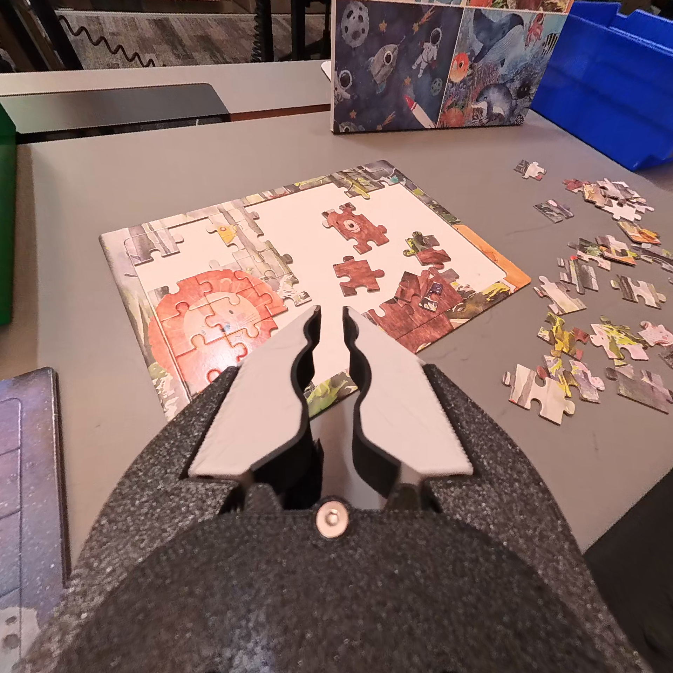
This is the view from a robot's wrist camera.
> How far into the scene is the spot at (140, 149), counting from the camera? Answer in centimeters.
29.6 centimetres
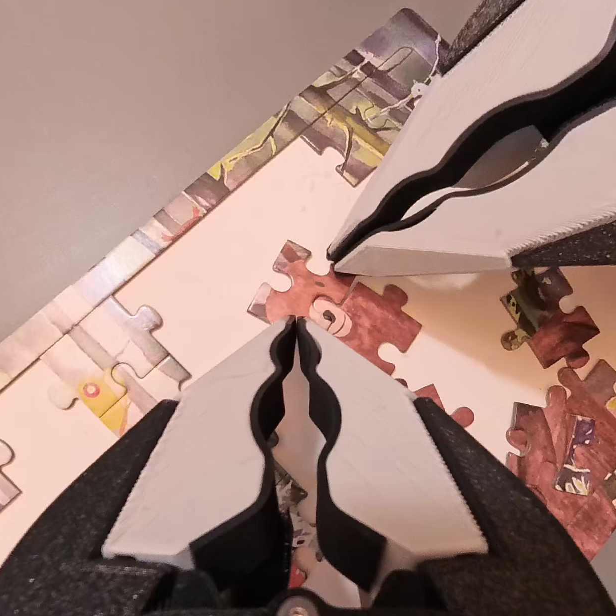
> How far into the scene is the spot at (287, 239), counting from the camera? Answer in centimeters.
16.8 centimetres
